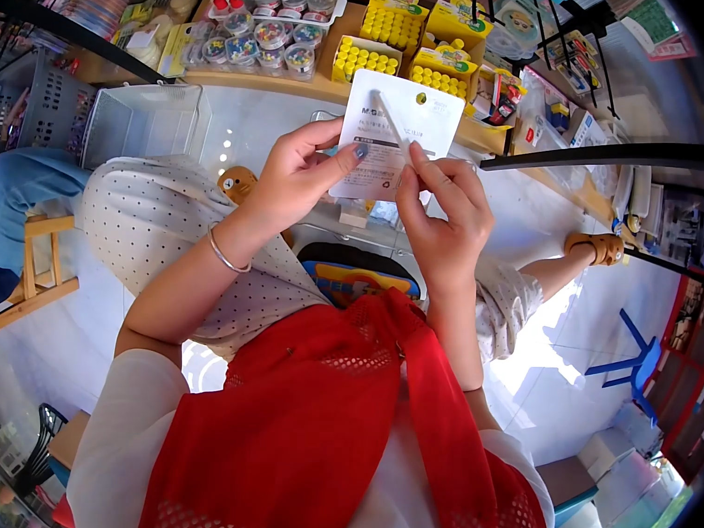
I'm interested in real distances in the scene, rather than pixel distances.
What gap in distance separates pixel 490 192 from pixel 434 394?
0.70 m

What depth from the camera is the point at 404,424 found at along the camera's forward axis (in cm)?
21.8

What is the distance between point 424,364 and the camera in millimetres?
233

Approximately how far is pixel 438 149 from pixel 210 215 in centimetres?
28.8

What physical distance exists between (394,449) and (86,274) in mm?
1122

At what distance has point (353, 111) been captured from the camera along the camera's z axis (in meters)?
0.21

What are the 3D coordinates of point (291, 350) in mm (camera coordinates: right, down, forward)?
(-70, 102, 324)

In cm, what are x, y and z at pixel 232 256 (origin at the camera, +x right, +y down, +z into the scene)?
(-11.0, -0.7, 24.9)

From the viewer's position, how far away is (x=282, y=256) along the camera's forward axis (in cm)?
45.1

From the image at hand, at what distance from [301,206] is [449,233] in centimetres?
12.0

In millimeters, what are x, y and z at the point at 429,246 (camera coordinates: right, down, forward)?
(61, -14, 219)

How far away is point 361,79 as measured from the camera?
187mm

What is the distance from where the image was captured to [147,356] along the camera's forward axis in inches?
9.42

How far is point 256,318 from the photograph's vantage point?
0.36m

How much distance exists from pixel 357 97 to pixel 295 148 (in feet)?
0.21

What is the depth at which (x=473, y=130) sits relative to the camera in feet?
2.00

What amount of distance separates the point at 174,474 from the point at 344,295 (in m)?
0.42

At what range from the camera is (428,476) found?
6.22 inches
